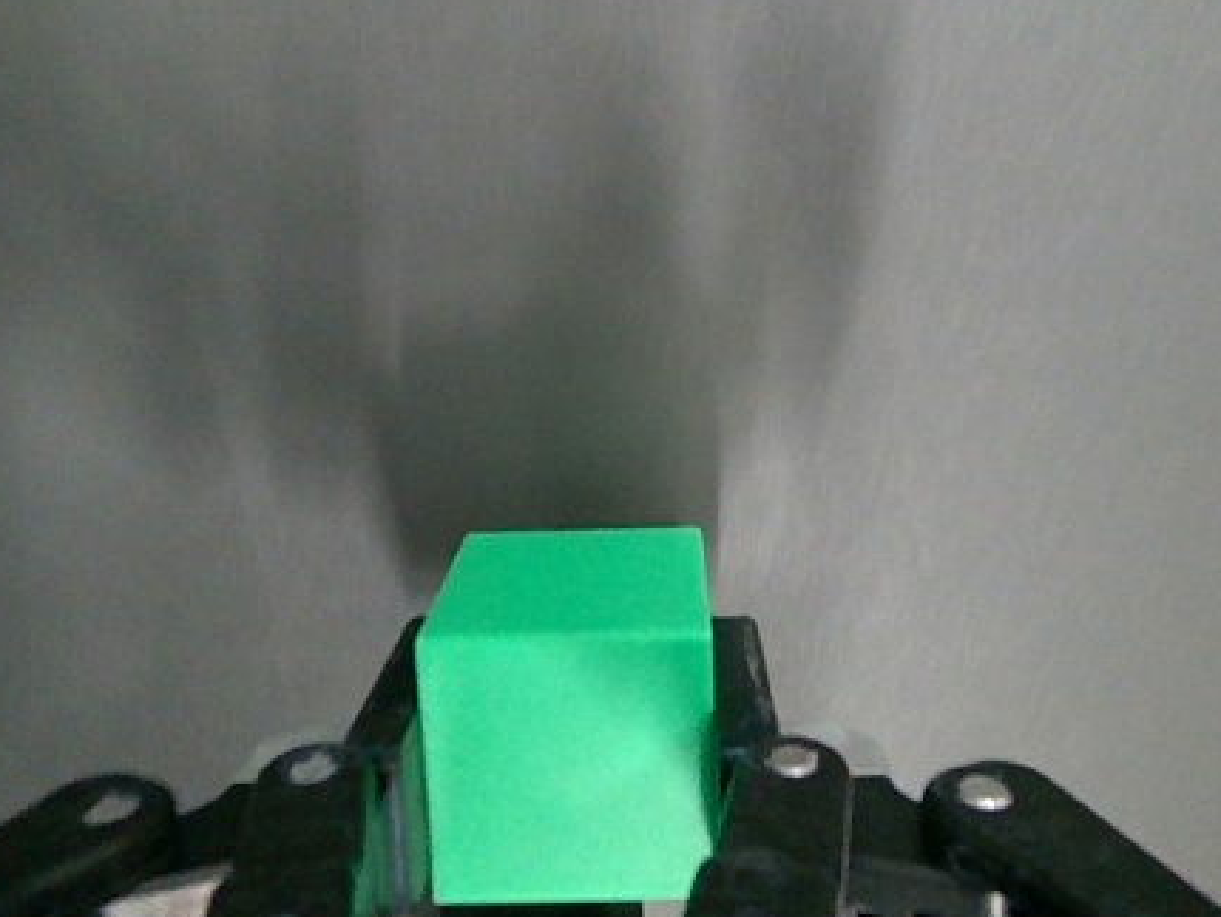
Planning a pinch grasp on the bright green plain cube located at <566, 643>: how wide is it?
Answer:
3.3 cm.
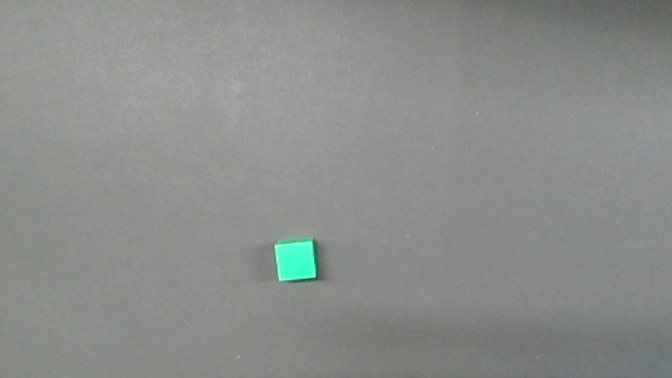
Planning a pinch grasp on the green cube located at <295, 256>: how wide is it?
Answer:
3.7 cm.
